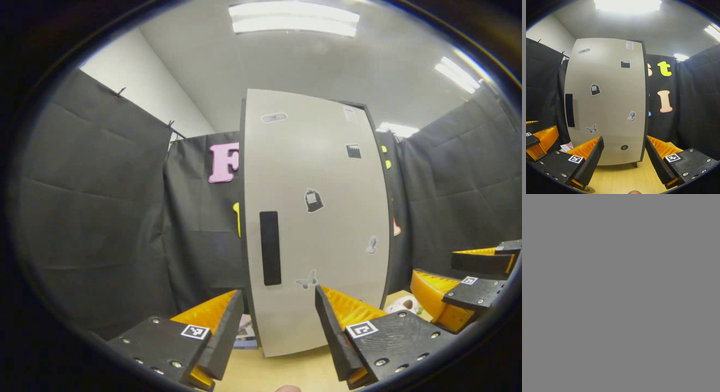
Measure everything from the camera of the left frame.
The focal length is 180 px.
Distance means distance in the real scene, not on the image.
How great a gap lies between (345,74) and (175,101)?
230.5 centimetres

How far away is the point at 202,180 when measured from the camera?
3.964 feet

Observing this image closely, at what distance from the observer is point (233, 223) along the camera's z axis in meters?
1.098

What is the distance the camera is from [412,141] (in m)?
0.970

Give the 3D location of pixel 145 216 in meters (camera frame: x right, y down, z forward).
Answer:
(-0.764, 0.146, 0.957)

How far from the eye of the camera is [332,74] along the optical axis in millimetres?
1607

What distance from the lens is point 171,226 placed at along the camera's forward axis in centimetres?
107.4

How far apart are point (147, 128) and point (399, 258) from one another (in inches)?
80.02

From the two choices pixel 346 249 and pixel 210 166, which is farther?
pixel 210 166

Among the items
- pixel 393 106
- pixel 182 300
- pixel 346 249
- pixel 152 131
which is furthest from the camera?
pixel 393 106

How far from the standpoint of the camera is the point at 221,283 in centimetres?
97.1

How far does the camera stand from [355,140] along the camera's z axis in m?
0.408

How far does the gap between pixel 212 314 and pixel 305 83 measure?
104.82 inches

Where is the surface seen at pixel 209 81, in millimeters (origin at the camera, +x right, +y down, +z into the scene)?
(-780, -1854, 1899)

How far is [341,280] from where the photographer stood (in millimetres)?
346

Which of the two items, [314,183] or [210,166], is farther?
[210,166]

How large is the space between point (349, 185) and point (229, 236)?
862mm

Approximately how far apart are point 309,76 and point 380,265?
2.470m

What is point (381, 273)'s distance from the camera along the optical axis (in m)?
0.347

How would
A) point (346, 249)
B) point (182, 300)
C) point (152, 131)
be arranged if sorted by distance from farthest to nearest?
point (152, 131) > point (182, 300) > point (346, 249)

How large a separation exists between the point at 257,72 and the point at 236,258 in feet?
7.901

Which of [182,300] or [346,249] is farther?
[182,300]

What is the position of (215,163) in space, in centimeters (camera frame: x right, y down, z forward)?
(-33.9, -26.7, 124.2)
